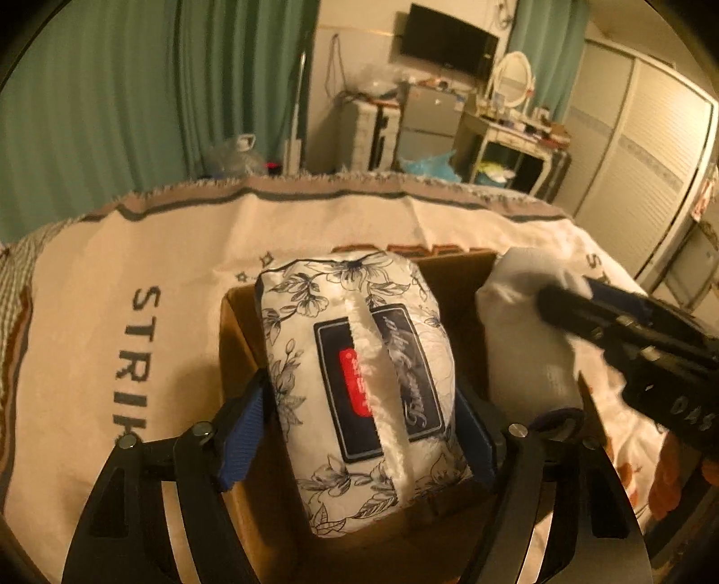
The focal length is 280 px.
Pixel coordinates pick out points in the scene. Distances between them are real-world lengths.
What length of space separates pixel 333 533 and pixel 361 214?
362 mm

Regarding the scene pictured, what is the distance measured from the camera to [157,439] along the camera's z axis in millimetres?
179

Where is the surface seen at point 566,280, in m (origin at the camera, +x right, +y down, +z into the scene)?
(0.113, -0.012, 0.117)

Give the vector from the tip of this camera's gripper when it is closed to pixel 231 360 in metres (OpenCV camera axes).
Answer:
(-0.072, -0.001, 0.016)

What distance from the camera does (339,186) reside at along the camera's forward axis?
1.341ft

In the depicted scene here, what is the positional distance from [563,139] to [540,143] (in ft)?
1.005

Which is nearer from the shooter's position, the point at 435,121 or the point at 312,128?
the point at 435,121

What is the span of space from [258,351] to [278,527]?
0.129 m

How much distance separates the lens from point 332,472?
0.077 m

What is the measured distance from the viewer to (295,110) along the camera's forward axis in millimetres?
1495

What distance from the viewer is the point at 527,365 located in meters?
0.116

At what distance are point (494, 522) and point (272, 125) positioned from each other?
82.48 inches

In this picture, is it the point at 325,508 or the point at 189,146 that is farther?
the point at 189,146

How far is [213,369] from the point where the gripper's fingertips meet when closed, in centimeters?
15.6

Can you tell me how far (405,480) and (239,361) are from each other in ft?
0.410

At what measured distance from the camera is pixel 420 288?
10.8 cm

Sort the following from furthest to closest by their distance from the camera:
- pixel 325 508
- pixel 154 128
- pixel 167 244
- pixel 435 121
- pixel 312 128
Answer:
1. pixel 312 128
2. pixel 435 121
3. pixel 154 128
4. pixel 167 244
5. pixel 325 508

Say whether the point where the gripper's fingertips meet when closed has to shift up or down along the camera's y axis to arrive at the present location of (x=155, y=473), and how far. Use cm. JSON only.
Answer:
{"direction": "down", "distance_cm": 1.7}

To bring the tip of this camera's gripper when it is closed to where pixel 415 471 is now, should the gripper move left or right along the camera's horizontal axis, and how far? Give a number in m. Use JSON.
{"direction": "right", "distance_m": 0.020}

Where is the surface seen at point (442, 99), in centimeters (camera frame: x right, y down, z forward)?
(52.1, -122.6, 129.6)

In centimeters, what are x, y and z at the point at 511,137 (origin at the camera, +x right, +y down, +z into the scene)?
(107.9, -114.4, 145.8)

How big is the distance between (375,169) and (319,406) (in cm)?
172.0

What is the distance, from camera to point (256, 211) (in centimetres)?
33.9

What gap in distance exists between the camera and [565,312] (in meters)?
0.098

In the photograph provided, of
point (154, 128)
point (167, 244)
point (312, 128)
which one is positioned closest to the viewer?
point (167, 244)

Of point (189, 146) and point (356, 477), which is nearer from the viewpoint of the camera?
point (356, 477)

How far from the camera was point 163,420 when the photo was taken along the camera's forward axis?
188 mm
